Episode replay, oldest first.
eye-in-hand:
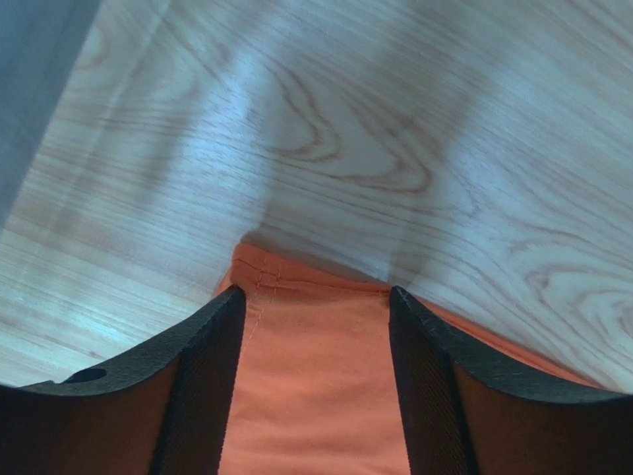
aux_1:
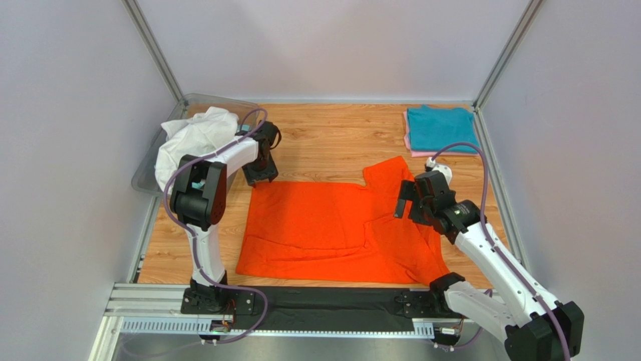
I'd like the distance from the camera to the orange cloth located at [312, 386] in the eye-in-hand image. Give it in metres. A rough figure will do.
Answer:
0.18 metres
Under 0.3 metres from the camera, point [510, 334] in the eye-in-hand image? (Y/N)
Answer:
Y
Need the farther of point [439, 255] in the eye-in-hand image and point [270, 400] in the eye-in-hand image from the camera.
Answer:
Point [270, 400] in the eye-in-hand image
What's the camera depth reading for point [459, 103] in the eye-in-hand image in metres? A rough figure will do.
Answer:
0.12 metres
